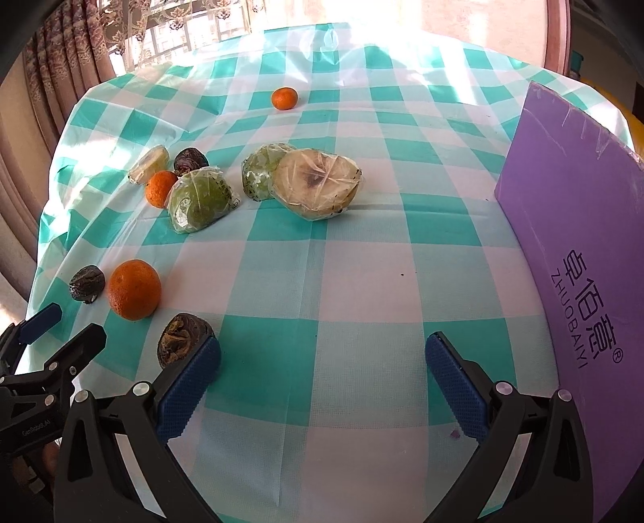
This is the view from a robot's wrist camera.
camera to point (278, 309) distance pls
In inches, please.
5.3
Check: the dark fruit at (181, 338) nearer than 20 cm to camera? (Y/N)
Y.
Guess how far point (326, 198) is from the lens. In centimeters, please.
15.0
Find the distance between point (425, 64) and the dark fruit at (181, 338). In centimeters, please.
57.2
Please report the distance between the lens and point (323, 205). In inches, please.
5.8
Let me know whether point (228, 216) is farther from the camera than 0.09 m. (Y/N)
Y.
